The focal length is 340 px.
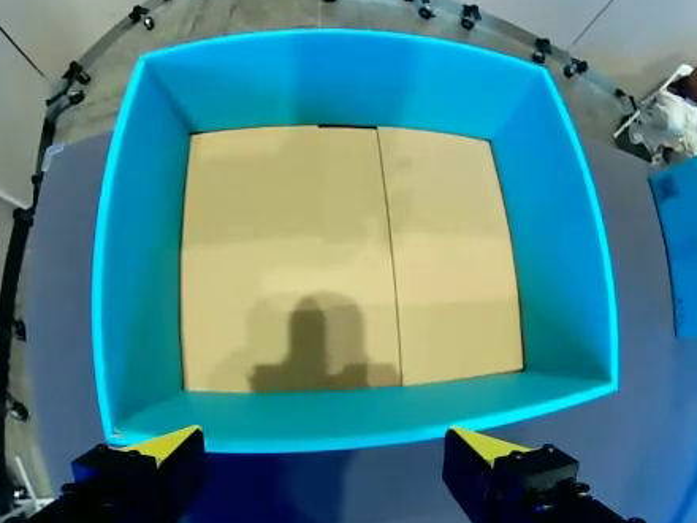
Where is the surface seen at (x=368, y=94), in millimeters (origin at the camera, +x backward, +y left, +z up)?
(-307, -22, 168)

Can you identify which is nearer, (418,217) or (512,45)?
(418,217)

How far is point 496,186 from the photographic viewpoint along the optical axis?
368mm

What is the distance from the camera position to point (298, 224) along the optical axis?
0.328 meters

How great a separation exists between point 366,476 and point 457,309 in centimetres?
19.3

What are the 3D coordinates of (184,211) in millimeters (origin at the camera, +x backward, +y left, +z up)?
(-318, 168, 56)

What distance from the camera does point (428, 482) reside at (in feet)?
0.948

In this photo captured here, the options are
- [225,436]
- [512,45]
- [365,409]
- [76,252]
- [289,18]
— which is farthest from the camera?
[512,45]

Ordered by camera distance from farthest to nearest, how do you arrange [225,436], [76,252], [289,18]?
[289,18], [76,252], [225,436]

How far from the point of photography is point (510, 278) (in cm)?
34.5

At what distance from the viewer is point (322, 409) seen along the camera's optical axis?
0.227 meters

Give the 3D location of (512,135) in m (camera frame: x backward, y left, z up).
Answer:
(-0.330, -0.186, 0.147)

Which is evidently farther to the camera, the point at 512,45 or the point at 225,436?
the point at 512,45

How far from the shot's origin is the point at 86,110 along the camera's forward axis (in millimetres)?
1168

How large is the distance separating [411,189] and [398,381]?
19.8 centimetres

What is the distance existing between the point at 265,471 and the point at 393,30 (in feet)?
6.102

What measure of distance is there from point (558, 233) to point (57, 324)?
0.542m

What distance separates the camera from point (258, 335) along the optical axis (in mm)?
301

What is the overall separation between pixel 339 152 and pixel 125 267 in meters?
0.241

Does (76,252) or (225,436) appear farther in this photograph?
(76,252)

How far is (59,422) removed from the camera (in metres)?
0.249

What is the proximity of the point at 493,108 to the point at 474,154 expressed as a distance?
0.225 feet

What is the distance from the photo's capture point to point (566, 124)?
0.239 metres
